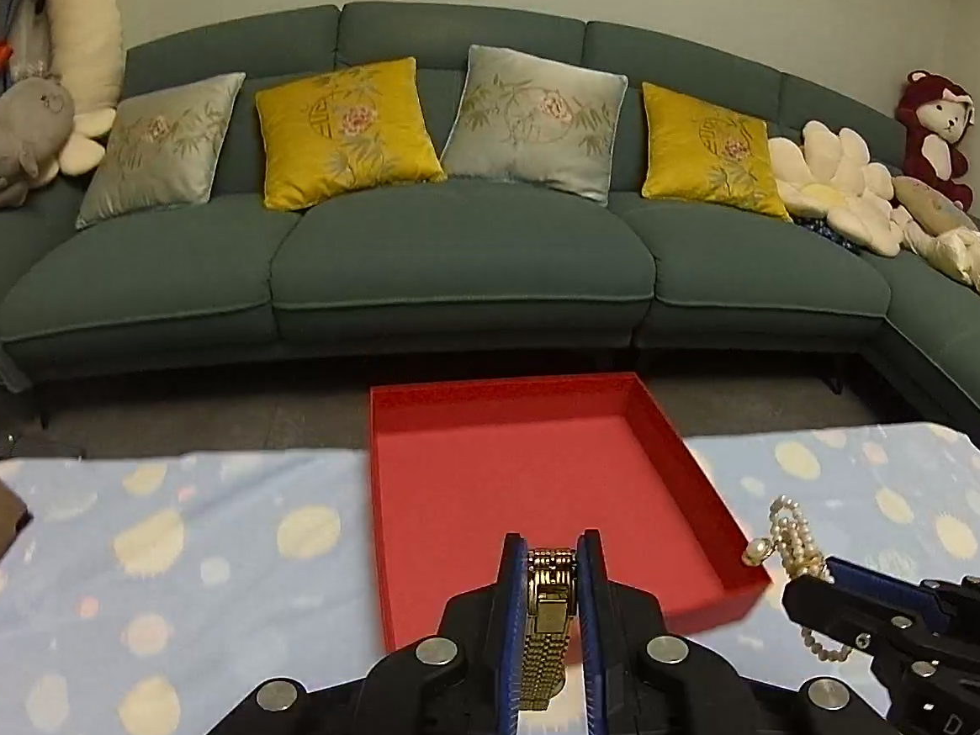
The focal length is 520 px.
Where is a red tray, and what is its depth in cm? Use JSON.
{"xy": [542, 458], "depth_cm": 44.3}
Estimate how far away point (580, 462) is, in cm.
44.7
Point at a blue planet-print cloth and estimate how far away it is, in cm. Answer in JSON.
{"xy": [159, 587], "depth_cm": 27.6}
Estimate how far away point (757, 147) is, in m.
1.255
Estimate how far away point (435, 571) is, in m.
0.339
